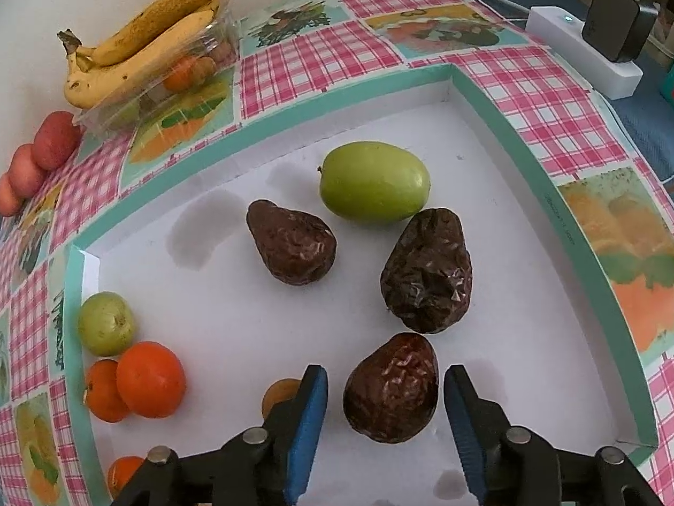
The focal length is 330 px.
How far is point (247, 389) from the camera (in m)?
0.15
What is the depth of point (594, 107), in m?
0.18
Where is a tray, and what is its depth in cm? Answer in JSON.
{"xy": [543, 343], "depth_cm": 13.9}
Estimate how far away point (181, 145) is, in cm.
19.9
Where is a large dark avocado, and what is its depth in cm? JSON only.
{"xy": [391, 391], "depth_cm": 11.1}
